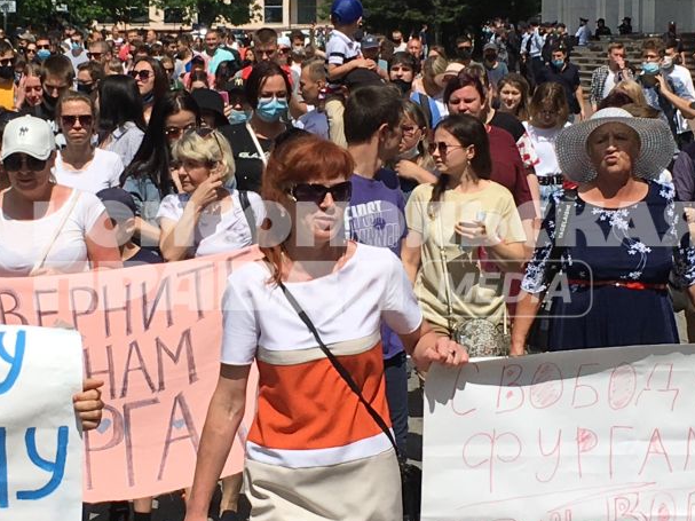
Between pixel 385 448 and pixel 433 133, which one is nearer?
pixel 385 448

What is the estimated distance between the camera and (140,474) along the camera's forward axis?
7410 mm

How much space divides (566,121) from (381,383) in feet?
25.8

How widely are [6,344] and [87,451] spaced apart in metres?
3.04

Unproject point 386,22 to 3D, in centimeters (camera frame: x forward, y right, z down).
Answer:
(7625, 159, -986)

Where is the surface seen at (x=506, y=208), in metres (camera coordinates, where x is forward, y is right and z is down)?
(7.71, 0.66, -0.22)

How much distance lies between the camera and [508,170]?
9.75m

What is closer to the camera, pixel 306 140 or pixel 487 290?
pixel 306 140

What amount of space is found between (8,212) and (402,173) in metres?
3.57

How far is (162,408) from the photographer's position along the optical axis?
7491 mm

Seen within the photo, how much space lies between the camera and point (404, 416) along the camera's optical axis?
291 inches

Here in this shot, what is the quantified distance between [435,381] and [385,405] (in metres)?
0.21

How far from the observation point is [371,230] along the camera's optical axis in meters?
7.77

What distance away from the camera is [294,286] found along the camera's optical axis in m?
4.63

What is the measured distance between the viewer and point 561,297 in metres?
7.30

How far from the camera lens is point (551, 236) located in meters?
7.33

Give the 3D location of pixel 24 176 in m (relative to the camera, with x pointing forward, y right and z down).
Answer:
(6.50, -1.15, -0.30)

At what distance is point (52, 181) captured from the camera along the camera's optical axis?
22.8 feet

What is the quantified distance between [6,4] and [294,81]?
2809 centimetres

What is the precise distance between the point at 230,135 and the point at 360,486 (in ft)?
21.9
